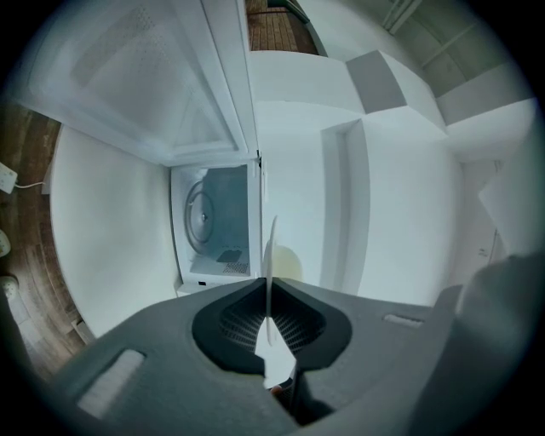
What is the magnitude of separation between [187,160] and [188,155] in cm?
1.7

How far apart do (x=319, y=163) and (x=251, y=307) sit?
684mm

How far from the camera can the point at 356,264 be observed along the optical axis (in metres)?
0.569

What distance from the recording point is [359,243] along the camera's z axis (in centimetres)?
55.3

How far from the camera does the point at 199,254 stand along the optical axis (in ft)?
1.203

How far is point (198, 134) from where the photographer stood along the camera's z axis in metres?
0.172

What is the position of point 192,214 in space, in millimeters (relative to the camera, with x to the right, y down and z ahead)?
(-223, -7, 332)

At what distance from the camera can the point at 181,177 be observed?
281 mm

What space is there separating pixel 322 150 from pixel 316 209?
314 millimetres

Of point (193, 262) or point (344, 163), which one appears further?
point (344, 163)

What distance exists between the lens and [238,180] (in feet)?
1.686

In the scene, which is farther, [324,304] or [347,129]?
[347,129]

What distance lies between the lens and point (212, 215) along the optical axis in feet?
1.564

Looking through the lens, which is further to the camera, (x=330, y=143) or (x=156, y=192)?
(x=330, y=143)

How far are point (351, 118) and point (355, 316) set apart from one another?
29.07 inches

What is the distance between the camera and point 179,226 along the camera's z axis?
11.45 inches

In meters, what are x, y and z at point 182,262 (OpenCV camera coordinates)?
(-0.240, 0.127, 0.300)

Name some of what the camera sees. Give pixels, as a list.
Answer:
- plate (270, 266)
